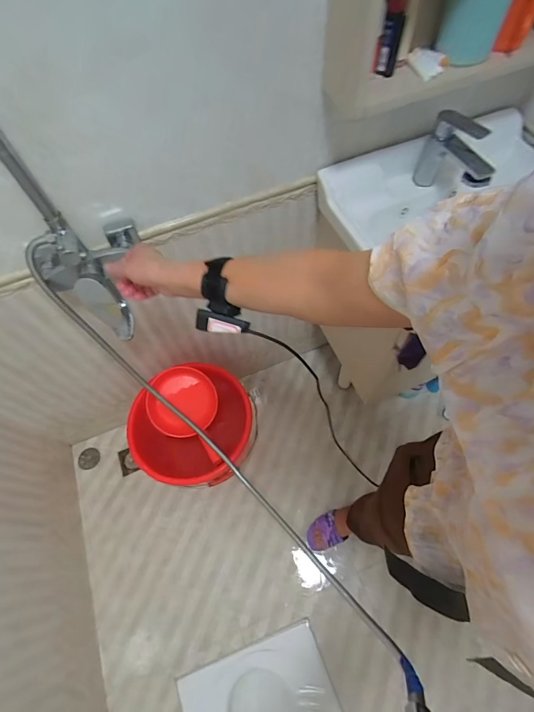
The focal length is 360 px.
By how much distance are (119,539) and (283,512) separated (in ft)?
1.943

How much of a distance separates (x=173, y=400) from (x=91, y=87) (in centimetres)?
76.1

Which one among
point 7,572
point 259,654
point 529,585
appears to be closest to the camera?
point 529,585

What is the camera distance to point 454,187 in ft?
2.619

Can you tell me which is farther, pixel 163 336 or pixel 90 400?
pixel 90 400

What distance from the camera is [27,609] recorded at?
898 mm

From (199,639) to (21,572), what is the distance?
0.571 meters

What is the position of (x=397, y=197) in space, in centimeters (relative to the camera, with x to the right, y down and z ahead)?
(28.5, -34.7, 77.8)

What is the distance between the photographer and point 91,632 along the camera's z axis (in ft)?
3.703

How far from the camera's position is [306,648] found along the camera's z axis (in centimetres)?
107.8

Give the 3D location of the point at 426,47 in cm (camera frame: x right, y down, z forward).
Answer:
(27.1, -52.4, 60.2)

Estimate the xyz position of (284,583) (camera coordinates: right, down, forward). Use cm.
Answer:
(5.6, 73.6, 114.7)

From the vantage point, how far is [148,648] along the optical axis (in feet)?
3.645

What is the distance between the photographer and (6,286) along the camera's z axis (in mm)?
718

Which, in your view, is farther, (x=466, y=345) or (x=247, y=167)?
(x=247, y=167)

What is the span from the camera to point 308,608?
43.68 inches

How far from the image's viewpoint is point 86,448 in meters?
1.420

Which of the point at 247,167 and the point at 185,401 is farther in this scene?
the point at 185,401

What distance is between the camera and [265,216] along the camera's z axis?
816 mm

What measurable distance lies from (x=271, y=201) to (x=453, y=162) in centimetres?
38.2

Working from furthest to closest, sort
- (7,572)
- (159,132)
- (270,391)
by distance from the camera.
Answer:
(270,391) > (7,572) > (159,132)

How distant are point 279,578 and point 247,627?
0.166 metres

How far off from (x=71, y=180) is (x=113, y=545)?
1.193m
